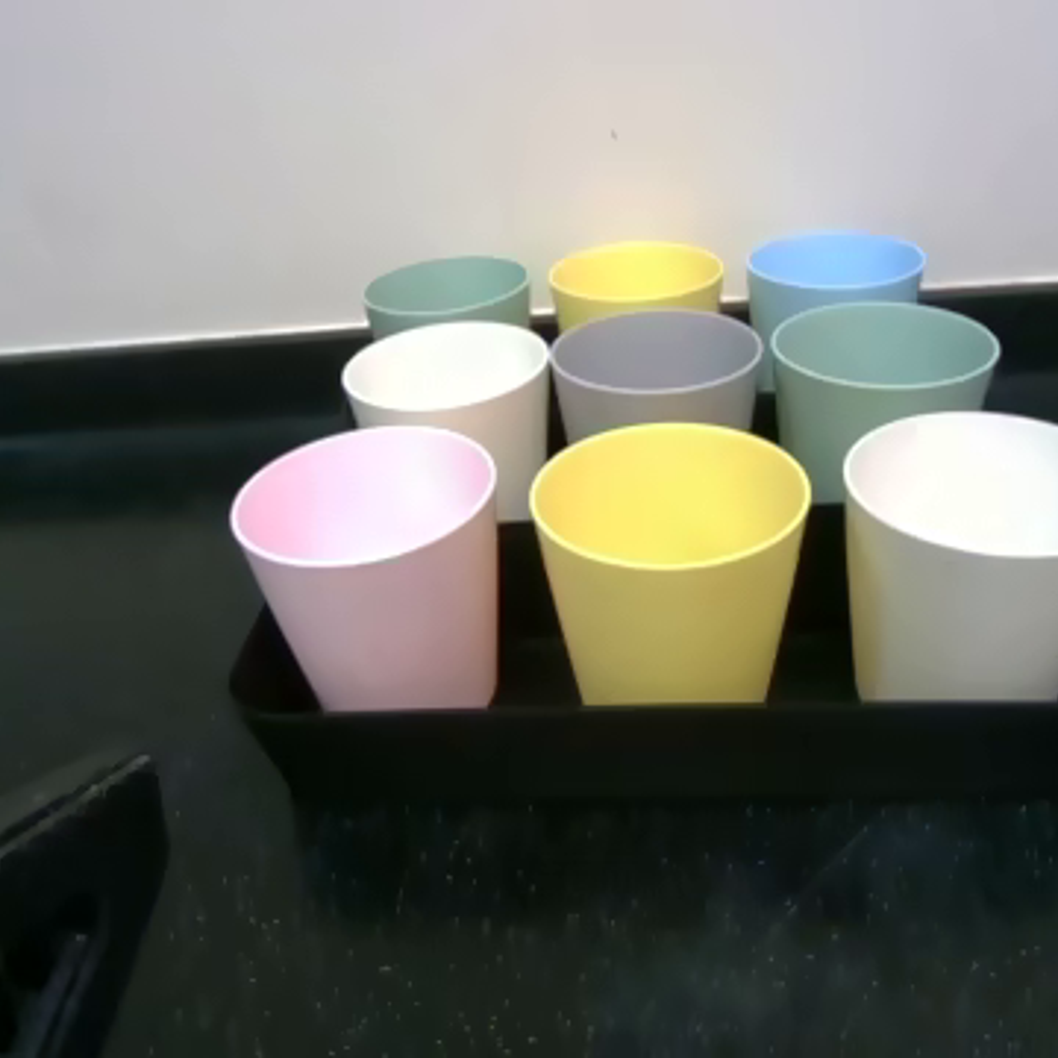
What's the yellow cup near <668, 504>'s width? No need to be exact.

approximately 7 cm

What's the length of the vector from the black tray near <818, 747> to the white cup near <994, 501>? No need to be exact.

approximately 9 cm

